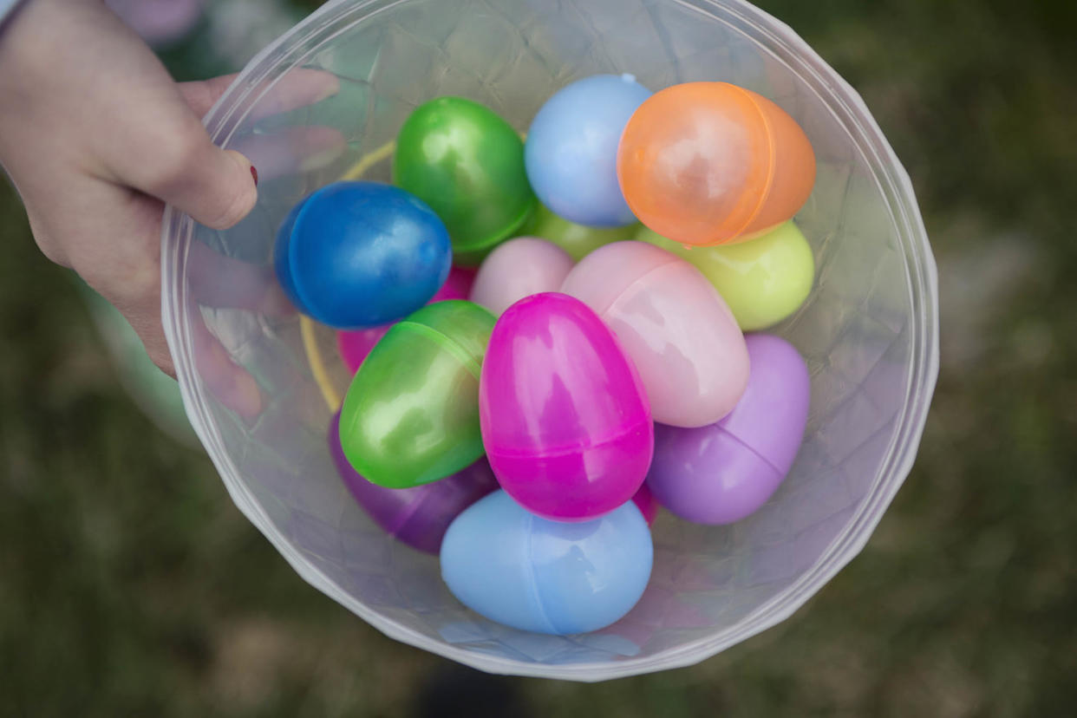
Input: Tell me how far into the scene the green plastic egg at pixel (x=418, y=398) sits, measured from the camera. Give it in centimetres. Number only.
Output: 31.8
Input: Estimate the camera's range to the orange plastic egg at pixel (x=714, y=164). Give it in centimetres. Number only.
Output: 31.8
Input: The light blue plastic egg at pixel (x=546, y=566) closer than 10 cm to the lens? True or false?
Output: False.
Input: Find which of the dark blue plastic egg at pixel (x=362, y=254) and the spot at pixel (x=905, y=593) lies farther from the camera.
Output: spot at pixel (x=905, y=593)
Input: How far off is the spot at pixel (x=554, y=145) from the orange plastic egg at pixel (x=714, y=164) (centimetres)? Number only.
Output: 5.3
